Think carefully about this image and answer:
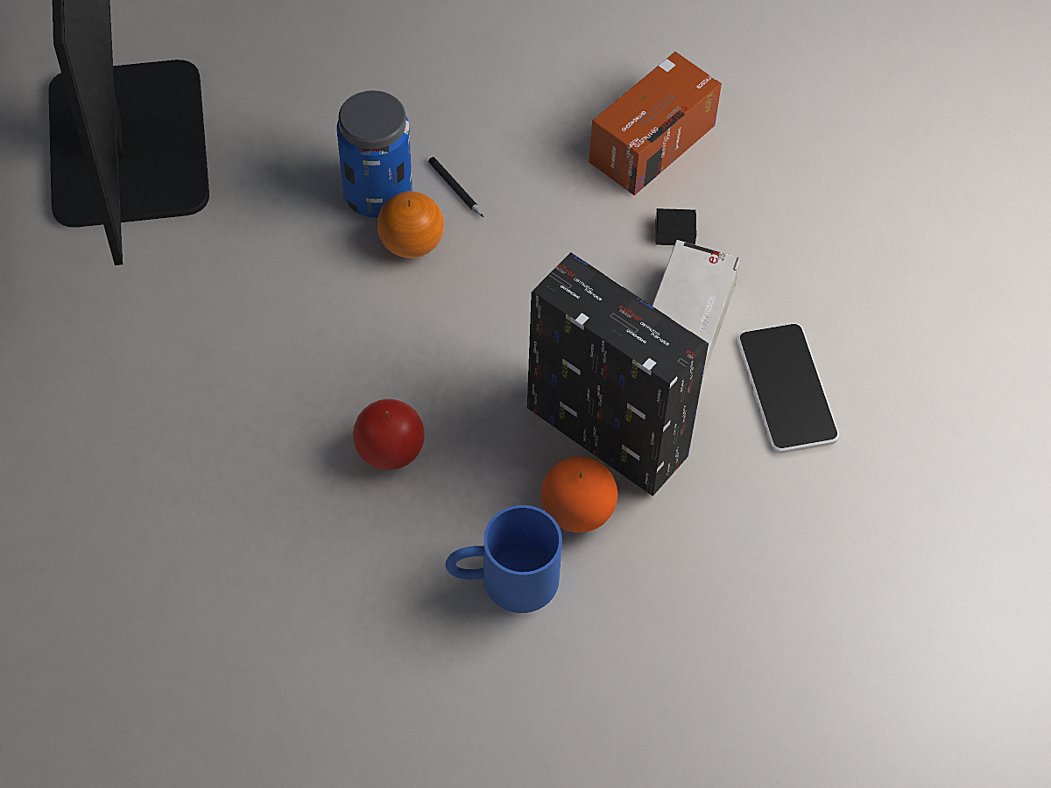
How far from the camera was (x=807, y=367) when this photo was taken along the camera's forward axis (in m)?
2.012

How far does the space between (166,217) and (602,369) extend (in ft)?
1.859

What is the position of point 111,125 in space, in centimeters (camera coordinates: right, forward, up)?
(-41.8, 195.8, 27.1)

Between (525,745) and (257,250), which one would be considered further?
(257,250)

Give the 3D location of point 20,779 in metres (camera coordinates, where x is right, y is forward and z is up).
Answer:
(-0.461, 1.769, -0.352)

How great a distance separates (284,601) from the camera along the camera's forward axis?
6.129ft

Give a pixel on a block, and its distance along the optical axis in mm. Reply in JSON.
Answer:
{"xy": [675, 226], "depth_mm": 2087}

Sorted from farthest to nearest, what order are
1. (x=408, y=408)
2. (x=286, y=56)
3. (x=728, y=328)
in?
(x=286, y=56) > (x=728, y=328) > (x=408, y=408)

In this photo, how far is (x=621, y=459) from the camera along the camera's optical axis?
1.926 meters

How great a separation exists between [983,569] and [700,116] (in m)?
0.593

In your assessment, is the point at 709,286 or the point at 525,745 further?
the point at 709,286

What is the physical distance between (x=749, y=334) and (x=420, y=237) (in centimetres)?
36.0

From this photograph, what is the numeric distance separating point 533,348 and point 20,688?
58.2 cm

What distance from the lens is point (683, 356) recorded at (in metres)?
1.774

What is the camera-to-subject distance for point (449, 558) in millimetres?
1828

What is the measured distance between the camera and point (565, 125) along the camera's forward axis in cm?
218.6

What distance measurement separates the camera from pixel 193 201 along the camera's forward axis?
210.7 cm

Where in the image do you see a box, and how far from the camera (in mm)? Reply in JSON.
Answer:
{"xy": [654, 123], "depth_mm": 2096}

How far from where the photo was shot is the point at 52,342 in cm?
202.0
